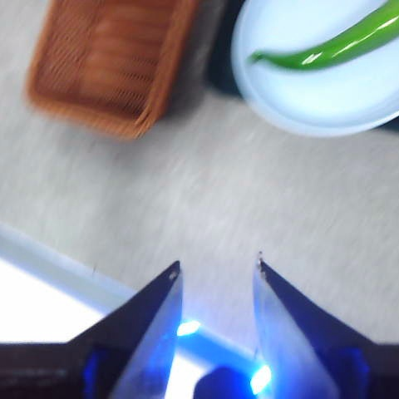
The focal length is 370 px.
From the viewpoint of this photo, the spot at x=307, y=160 is 37 cm away.
Along the camera's viewing axis, the plate at x=311, y=94 is 37 cm out.
The direct distance between the plate at x=311, y=94 and the spot at x=348, y=133 works out to 5 cm.
The distance separating the spot at x=217, y=251 and the spot at x=307, y=160 is roughly 13 cm.
The vector from the spot at x=58, y=43 to the spot at x=332, y=85 has a length of 32 cm.
